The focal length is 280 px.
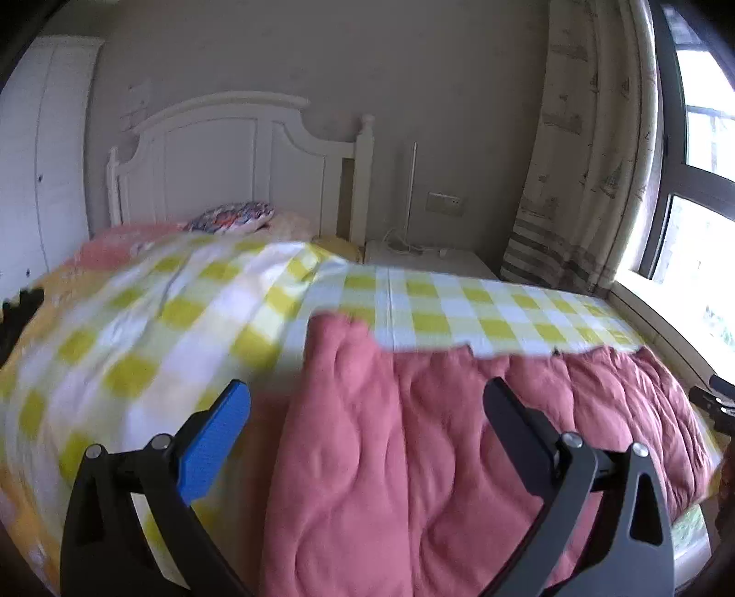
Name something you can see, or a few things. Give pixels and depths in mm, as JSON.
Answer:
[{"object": "pink quilted jacket", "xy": [414, 459], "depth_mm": 184}]

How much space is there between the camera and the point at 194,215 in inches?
49.55

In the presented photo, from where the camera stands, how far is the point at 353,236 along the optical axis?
4.236ft

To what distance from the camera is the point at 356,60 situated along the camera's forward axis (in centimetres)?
88.6

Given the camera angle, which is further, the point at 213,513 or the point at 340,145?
the point at 340,145

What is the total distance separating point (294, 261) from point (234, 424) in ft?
1.595

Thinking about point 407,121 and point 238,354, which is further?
point 407,121

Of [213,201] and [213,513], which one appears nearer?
[213,513]

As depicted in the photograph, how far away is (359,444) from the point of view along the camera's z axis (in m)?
0.173

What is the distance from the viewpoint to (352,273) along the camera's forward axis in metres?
0.590

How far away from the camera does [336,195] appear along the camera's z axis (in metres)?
1.211

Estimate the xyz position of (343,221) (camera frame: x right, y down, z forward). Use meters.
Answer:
(-0.111, -0.388, 1.272)

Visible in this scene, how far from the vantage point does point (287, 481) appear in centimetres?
14.0

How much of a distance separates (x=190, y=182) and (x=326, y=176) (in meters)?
0.733

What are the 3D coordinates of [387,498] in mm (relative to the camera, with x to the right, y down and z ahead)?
(13, 123, 152)

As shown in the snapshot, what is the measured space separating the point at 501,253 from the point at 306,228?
0.937 meters

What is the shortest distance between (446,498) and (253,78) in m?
1.507

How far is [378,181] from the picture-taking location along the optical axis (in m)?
1.173
